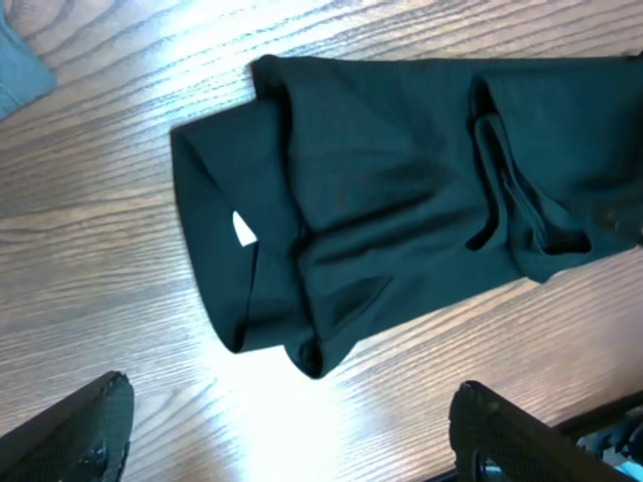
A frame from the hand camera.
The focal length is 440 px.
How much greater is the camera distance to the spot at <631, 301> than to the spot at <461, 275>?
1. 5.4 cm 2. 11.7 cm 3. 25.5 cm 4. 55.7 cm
2

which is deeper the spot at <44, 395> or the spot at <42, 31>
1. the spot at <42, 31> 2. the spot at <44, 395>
2

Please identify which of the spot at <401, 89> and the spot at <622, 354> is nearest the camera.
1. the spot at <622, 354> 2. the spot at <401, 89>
2

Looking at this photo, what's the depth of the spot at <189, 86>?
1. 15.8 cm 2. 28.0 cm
2

